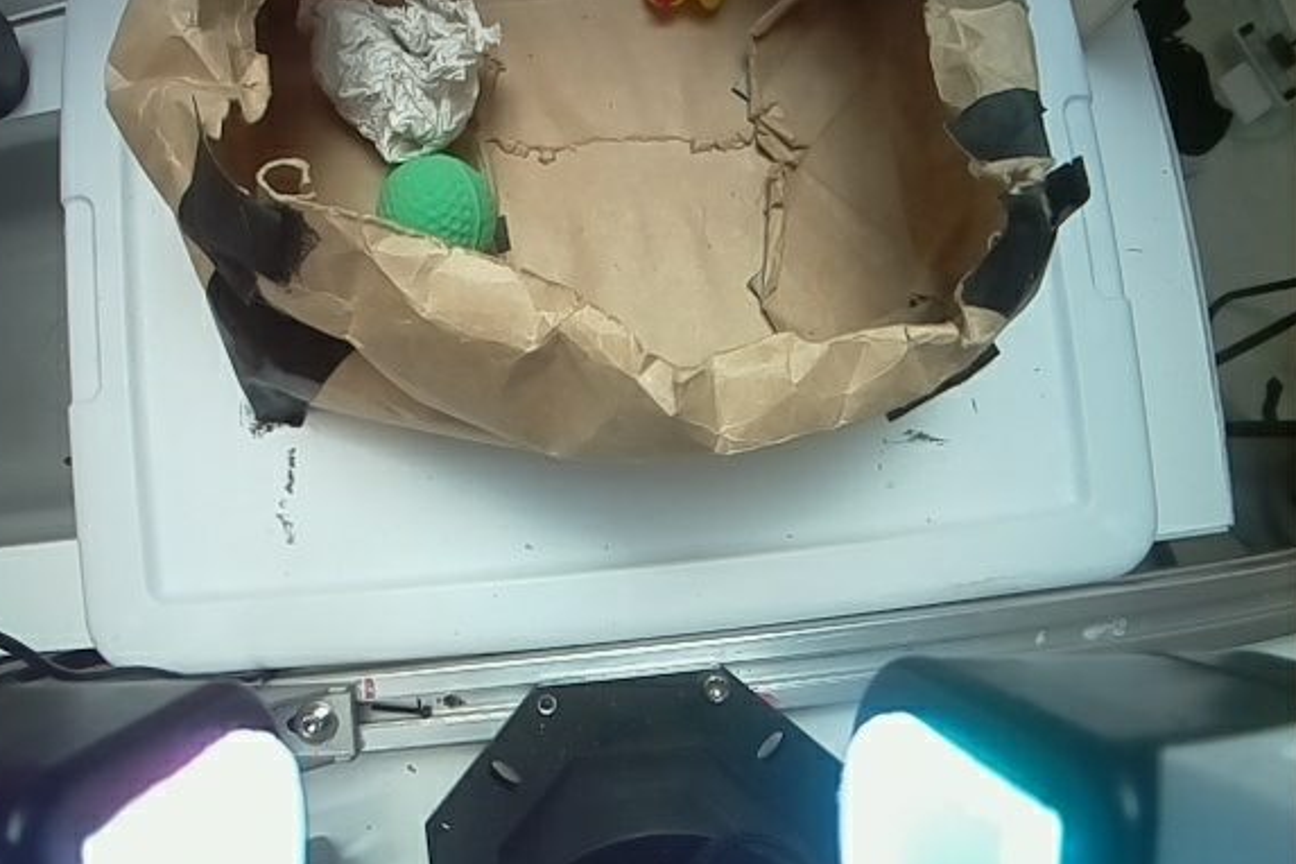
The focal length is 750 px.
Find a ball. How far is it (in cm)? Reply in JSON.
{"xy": [435, 197], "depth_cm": 24.6}
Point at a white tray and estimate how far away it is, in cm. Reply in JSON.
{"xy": [602, 543], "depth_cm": 28.6}
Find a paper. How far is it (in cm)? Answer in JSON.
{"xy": [401, 64], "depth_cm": 24.9}
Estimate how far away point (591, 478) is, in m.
0.287
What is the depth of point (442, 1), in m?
0.257
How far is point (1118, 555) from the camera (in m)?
0.284
